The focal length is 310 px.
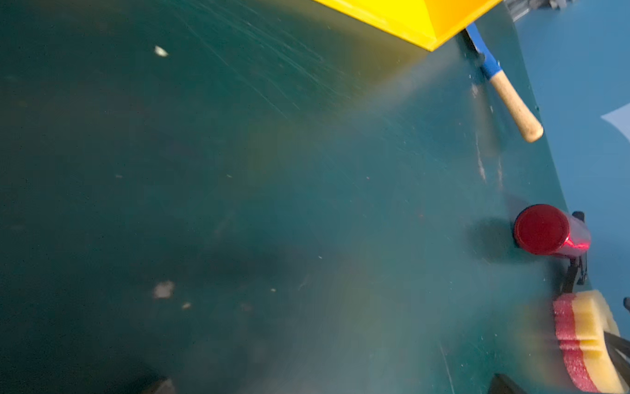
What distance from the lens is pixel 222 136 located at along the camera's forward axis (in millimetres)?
134

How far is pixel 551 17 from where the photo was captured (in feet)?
1.862

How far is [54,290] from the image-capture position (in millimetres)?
89

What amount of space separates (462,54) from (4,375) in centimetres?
41.1

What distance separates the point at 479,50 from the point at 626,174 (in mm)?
359

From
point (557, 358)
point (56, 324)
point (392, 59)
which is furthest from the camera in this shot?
point (557, 358)

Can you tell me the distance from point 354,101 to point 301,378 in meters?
0.148

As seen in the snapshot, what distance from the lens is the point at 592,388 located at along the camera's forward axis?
0.307m

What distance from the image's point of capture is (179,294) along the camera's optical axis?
0.107 metres

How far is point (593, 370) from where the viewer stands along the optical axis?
0.298 metres

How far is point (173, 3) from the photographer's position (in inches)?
5.44

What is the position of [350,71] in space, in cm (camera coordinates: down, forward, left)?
(-7.5, 20.6, -2.4)

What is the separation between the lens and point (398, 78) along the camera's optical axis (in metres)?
0.242

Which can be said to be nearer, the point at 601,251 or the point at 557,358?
the point at 557,358

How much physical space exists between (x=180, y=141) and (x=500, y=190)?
12.41 inches

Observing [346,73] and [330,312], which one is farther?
[346,73]

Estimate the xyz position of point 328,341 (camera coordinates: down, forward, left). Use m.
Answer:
(0.061, 0.139, -0.006)

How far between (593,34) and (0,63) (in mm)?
745

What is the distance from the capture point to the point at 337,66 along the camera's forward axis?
198mm

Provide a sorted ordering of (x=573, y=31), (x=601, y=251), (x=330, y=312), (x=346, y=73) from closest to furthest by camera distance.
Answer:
(x=330, y=312)
(x=346, y=73)
(x=601, y=251)
(x=573, y=31)

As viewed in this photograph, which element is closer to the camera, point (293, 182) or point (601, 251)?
point (293, 182)

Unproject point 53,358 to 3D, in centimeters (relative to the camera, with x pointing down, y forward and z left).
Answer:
(4.0, 8.5, 7.0)

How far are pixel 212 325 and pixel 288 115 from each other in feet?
0.321
